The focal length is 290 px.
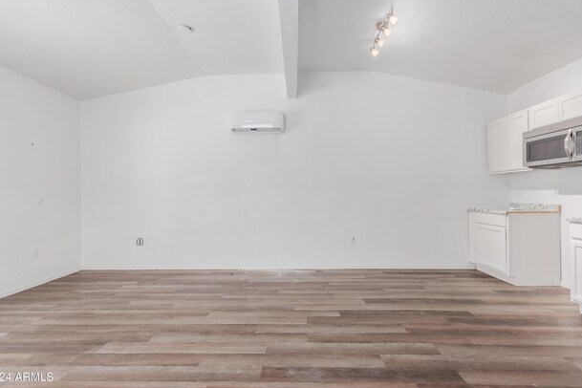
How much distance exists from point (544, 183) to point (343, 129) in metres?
2.59

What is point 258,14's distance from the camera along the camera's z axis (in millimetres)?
2852

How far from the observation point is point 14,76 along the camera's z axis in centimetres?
337

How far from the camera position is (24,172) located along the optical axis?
138 inches

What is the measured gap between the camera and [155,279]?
3.86m

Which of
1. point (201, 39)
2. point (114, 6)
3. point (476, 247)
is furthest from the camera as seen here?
point (476, 247)

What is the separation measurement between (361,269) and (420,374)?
7.85ft

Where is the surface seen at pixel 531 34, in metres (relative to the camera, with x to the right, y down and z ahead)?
(2.36, -1.56, 2.86)

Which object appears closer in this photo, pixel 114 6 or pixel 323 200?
pixel 114 6

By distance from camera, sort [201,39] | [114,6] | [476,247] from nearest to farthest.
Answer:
[114,6]
[201,39]
[476,247]

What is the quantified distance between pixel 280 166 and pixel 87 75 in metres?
2.75

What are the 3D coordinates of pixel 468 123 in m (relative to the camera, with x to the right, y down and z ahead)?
(2.58, -1.02, 4.25)

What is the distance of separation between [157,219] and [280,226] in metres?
1.84

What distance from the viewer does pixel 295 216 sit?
431cm

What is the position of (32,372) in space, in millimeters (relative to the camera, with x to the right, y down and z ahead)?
(-1658, 1140, 1877)

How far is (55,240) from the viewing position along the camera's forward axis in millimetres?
3946

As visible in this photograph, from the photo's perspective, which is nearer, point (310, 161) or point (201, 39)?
point (201, 39)

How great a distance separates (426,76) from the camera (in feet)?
13.7

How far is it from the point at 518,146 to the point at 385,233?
196 cm

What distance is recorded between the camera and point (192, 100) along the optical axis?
14.4 feet

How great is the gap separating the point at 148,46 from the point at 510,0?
3.58m

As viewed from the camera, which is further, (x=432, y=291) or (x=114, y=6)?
(x=432, y=291)

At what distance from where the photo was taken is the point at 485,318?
257cm
